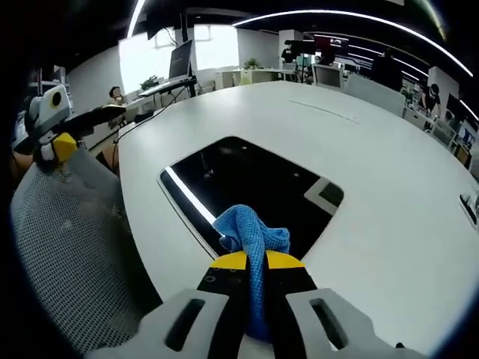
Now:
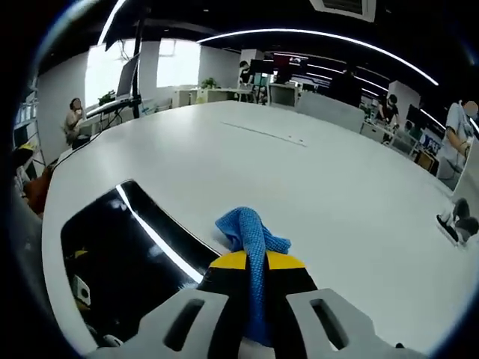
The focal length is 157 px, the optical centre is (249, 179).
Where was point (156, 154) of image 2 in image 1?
[242, 120]
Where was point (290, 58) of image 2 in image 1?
[331, 40]
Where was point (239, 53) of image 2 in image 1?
[277, 34]
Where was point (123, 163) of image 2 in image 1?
[212, 127]
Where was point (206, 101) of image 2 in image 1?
[252, 81]
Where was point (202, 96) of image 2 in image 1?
[246, 77]
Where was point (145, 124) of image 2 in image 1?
[212, 100]
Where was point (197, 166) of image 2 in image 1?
[283, 129]
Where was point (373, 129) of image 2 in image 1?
[414, 114]
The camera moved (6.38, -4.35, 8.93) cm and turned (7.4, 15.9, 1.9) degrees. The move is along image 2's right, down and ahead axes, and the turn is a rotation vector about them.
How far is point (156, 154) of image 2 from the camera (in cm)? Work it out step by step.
Match in image 1: (242, 120)
Lens distortion: too large to triangulate
Depth by eye ≈ 27.2 cm
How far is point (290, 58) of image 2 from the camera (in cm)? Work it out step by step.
Match in image 1: (331, 40)
Lens distortion: too large to triangulate
Depth by eye ≈ 216.3 cm
